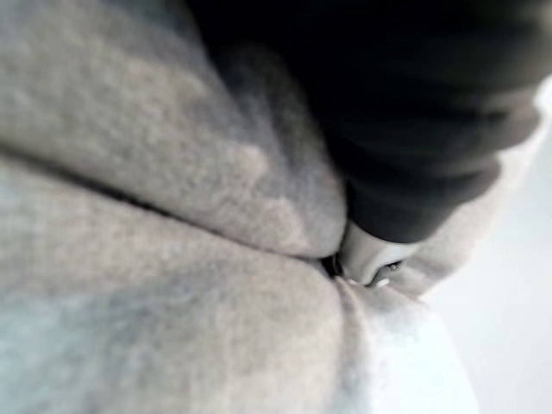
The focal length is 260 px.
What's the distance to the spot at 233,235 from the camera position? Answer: 6.8 centimetres.
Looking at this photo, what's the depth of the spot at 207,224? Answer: About 6.4 centimetres from the camera.
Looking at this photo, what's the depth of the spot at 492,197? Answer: The camera is 8.4 centimetres from the spot at 492,197.
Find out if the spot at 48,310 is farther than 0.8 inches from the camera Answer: Yes.
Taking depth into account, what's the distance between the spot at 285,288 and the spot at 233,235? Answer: I'd say 2.0 centimetres.
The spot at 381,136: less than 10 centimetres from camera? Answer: Yes.
